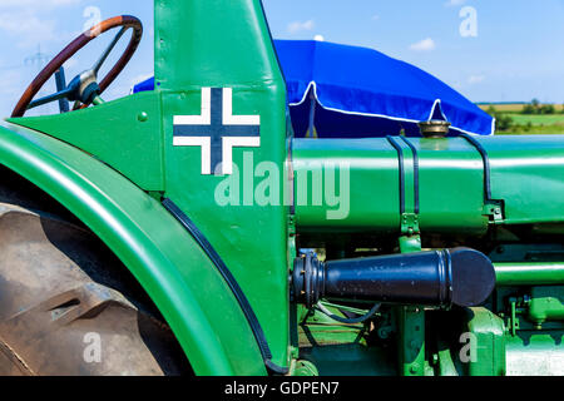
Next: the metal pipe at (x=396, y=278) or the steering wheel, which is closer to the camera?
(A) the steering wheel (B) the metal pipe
B
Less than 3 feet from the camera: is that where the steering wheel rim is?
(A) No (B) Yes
A
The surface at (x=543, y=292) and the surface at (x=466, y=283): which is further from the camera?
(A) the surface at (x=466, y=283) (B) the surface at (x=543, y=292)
B
